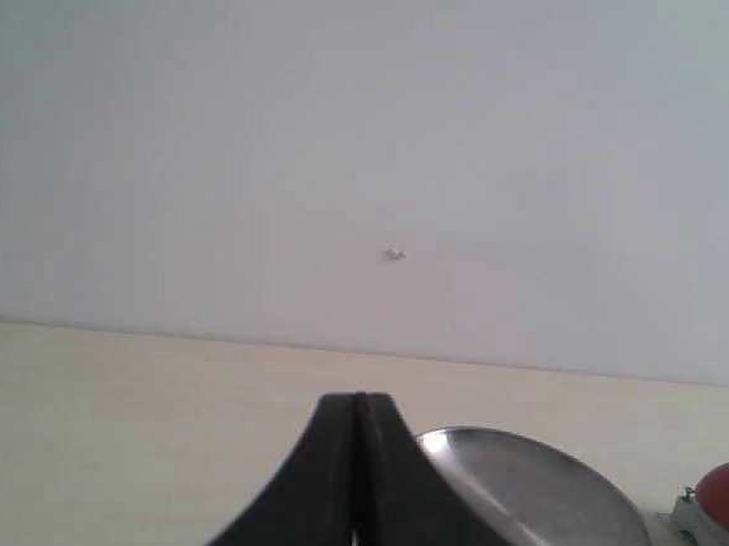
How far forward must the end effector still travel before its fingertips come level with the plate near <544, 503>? Measured along the approach axis, the fingertips are short of the plate near <544, 503> by 0.31 m.
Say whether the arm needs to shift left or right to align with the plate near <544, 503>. To grasp the plate near <544, 503>, the jaws have to slide right.
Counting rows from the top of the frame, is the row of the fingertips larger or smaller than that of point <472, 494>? The row number is smaller for the fingertips.
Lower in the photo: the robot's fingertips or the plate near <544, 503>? The plate near <544, 503> is lower in the photo.
